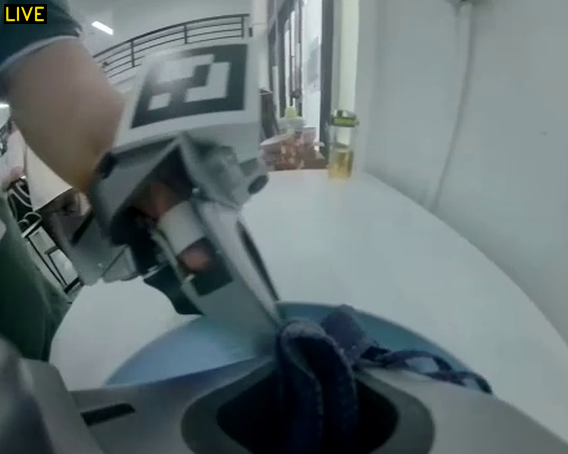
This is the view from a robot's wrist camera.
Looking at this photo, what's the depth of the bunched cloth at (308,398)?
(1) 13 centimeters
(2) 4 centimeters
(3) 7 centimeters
(3) 7 centimeters
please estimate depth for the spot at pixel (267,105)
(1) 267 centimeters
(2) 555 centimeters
(1) 267 centimeters
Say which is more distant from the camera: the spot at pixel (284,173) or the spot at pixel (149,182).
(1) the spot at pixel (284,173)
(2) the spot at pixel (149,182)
(1) the spot at pixel (284,173)
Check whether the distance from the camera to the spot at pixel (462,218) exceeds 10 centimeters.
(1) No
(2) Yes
(2) Yes
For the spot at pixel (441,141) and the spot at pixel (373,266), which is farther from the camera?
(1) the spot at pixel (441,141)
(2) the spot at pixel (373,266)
(1) the spot at pixel (441,141)
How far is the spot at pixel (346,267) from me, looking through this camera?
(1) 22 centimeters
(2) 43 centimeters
(1) 22 centimeters
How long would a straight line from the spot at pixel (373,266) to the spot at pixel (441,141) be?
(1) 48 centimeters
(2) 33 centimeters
(2) 33 centimeters
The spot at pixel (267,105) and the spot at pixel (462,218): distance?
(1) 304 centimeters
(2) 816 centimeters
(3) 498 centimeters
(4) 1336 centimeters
(1) 304 centimeters
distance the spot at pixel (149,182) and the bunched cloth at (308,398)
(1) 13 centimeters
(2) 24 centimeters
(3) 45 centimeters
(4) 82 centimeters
(1) 13 centimeters
